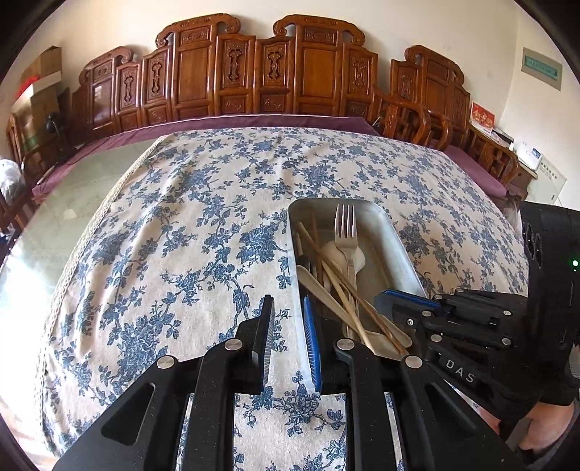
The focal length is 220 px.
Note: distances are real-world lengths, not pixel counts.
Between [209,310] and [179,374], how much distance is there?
160mm

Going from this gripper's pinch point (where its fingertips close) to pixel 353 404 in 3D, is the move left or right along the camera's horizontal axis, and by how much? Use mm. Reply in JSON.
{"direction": "right", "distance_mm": 19}

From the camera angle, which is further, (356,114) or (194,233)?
(356,114)

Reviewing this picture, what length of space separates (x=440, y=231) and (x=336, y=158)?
27.3cm

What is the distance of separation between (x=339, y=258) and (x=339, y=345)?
0.557ft

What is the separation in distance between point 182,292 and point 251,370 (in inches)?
7.39

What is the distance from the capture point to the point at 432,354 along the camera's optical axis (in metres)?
0.10

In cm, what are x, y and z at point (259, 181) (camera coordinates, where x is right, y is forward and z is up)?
(-5.3, 37.9, 11.4)

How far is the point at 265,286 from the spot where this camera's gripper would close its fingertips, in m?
0.11

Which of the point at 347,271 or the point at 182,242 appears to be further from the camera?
the point at 182,242

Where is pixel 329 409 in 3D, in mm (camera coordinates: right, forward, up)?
(36, 158, -145)

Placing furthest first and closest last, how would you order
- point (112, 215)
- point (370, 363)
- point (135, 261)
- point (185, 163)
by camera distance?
point (185, 163), point (112, 215), point (135, 261), point (370, 363)

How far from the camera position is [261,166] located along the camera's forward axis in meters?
0.42

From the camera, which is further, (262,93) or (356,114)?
(356,114)

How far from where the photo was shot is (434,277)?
0.26 m

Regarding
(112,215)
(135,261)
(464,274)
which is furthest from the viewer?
(112,215)

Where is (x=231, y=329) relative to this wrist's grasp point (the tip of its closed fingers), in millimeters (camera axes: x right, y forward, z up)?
(-57, 75, -47)

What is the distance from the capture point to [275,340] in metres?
0.20

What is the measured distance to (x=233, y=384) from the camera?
0.221ft

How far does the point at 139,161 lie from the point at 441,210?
697 millimetres

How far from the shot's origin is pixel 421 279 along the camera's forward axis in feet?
0.85

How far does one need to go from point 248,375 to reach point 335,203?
0.24 metres

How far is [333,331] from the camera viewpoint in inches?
3.60

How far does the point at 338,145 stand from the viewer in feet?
1.71

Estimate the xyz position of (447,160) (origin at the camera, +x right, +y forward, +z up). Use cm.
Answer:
(55.7, 59.8, 30.5)

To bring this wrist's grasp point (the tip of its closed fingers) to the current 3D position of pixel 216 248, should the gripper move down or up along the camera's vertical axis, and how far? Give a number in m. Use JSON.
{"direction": "up", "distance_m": 0.033}

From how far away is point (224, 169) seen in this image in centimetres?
40.5
